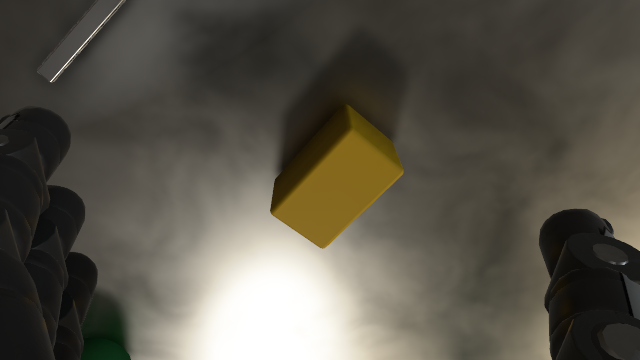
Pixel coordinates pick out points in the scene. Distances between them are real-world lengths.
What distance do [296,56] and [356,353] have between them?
0.575 ft

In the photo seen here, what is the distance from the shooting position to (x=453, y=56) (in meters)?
0.19

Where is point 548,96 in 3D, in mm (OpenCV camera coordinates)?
(98, -36, 197)

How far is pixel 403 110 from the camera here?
19.9cm

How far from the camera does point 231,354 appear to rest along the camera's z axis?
268 millimetres

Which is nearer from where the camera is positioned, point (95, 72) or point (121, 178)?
point (95, 72)

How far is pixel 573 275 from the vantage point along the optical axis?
108mm

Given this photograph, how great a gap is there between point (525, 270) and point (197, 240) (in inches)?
6.71

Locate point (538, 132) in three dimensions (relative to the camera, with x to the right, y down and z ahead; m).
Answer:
(0.097, -0.021, 0.205)

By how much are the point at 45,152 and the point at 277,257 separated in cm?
14.4

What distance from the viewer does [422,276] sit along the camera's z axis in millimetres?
243

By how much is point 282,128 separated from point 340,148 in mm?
38

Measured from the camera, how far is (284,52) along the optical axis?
0.19 m

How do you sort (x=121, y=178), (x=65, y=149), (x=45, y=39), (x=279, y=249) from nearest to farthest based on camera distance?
(x=65, y=149) < (x=45, y=39) < (x=121, y=178) < (x=279, y=249)

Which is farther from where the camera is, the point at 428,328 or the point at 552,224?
the point at 428,328

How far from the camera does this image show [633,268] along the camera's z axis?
0.11 metres

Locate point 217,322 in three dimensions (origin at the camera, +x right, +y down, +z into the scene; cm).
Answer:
(-5.7, 7.9, 25.6)

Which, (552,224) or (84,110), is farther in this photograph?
(84,110)

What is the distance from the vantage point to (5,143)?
0.314ft

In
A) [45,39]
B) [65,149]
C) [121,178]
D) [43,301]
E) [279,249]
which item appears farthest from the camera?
[279,249]

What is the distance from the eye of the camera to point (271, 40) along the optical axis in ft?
0.60

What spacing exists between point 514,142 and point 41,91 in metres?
0.21

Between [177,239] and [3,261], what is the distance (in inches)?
6.58
